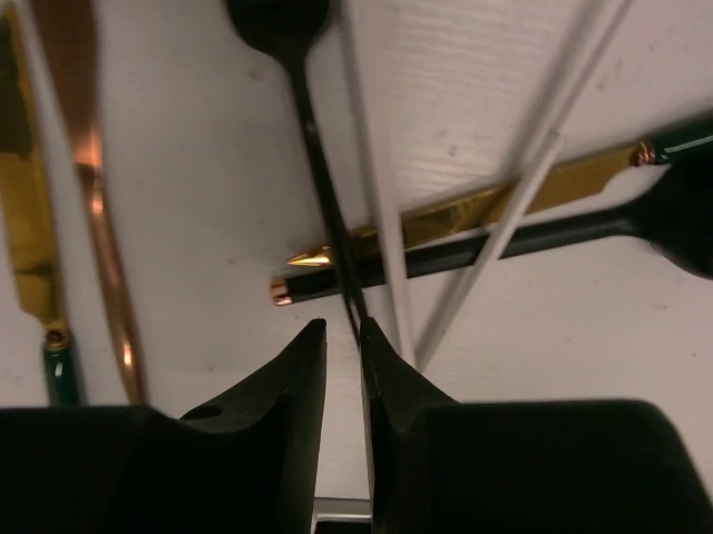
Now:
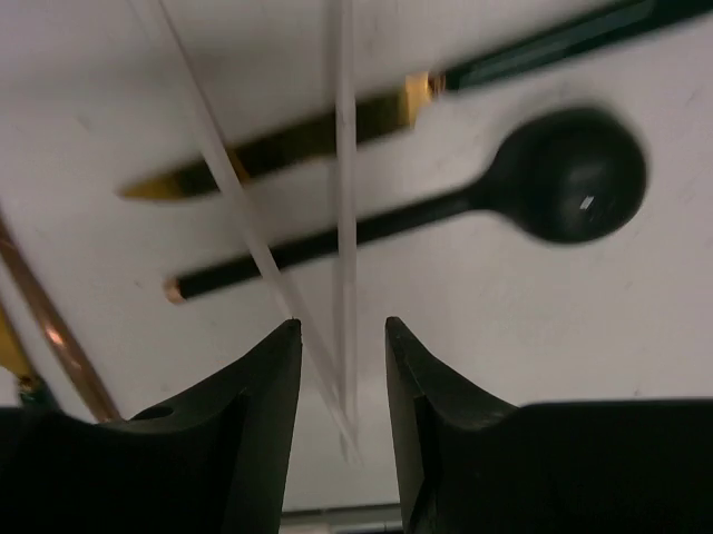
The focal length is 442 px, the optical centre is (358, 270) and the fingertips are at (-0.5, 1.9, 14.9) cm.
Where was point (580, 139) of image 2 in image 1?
out of view
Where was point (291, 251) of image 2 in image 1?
[423, 257]
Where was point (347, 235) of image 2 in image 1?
[497, 244]
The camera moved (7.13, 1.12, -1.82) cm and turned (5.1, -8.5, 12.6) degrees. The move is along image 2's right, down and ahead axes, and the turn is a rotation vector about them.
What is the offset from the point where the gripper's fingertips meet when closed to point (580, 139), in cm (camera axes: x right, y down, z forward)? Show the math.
Same point in image 1: out of view, so can't triangulate
Depth by eye: about 13.2 cm
Right of the camera = (x - centre x) * depth / focal length = (580 - 358) * 13.2 / 442 = 6.6 cm
Down from the camera = (y - centre y) * depth / focal length = (139 - 270) * 13.2 / 442 = -3.9 cm
From the fingertips = (right, down, depth) - fingertips = (6.6, -3.9, 13.2) - (-0.5, 1.9, 14.9) = (7.1, -5.8, -1.7) cm
Is that point where the fingertips would close? no
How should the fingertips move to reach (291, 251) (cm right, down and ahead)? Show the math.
Same point in image 1: (423, 257)
Lens distortion: small
Without the rotation = (423, 257) rotated by (-5.1, 8.5, -12.6) degrees = (491, 275)
Parallax in x = 491 - 291 = 200 px
Pixels from centre = 491 - 358 = 133 px
Depth = (focal length * move right - pixels from centre * move ahead) / parallax = (442 * 7.13 - 133 * (-1.82)) / 200 = (3151.46 - (-242.06)) / 200 = 3393.52 / 200 = 17.0 cm
Right of the camera = (x - centre x) * depth / focal length = (291 - 358) * 17.0 / 442 = -2.6 cm
Down from the camera = (y - centre y) * depth / focal length = (251 - 270) * 17.0 / 442 = -0.7 cm
From the fingertips = (right, down, depth) - fingertips = (-2.6, -0.7, 17.0) - (-0.5, 1.9, 14.9) = (-2.1, -2.6, 2.1) cm
Is that point where the fingertips would close? no
